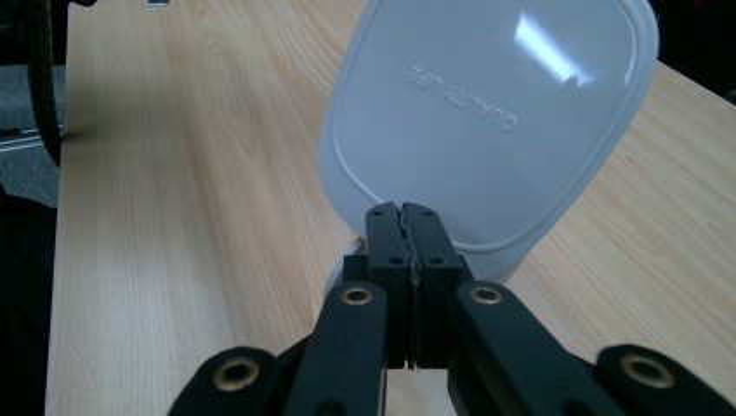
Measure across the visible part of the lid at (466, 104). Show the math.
True size: about 9.3 cm
Edges: (344, 60), (609, 156)
Size in the image = sqrt((609 - 344)^2 + (156 - 60)^2) = 282 px
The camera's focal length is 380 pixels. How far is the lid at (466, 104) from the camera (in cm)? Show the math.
Distance = focal length * true size / size in the image = 380 * 9.3 / 282 = 12.5 cm
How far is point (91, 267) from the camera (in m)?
0.216
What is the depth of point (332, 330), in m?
0.062
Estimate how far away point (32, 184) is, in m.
0.997
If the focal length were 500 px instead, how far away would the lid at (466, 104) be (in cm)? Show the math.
Distance = focal length * true size / size in the image = 500 * 9.3 / 282 = 16.5 cm
